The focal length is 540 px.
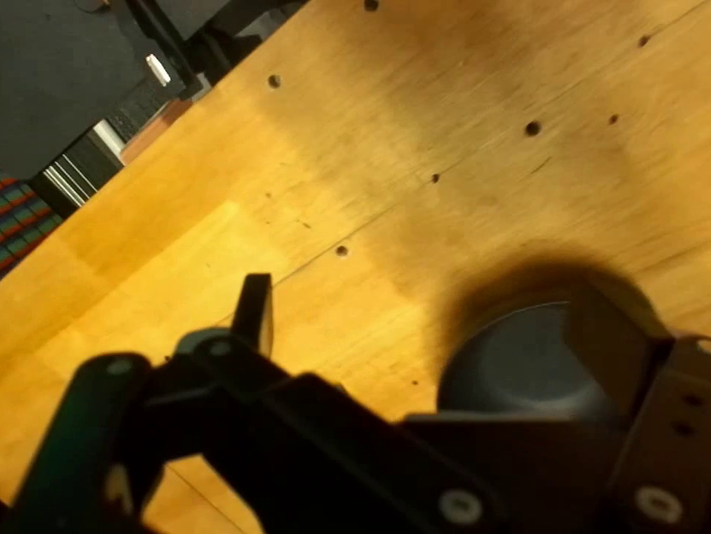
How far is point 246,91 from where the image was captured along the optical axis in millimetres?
398

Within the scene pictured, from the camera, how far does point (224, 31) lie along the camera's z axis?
0.40 metres

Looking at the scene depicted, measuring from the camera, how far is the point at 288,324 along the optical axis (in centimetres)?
46.8

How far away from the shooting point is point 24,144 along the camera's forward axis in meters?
0.45

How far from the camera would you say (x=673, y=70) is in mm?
363

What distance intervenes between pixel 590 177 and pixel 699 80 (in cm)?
8.5

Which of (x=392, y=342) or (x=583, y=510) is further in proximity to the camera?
(x=392, y=342)

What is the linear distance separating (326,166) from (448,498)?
36.1 centimetres

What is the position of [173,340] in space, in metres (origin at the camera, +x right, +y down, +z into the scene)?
(-0.167, 0.068, 0.491)

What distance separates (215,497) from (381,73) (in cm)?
45.0

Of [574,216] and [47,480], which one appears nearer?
[47,480]

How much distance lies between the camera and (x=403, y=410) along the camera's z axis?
49.0 cm

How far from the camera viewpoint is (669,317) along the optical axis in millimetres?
429

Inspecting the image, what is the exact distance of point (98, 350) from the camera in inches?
19.95

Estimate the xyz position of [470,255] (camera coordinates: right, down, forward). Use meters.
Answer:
(0.089, -0.009, 0.427)

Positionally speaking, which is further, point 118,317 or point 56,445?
point 118,317

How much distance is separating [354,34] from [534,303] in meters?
0.23

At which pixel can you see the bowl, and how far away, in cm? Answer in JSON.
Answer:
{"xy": [515, 363], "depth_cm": 45.8}
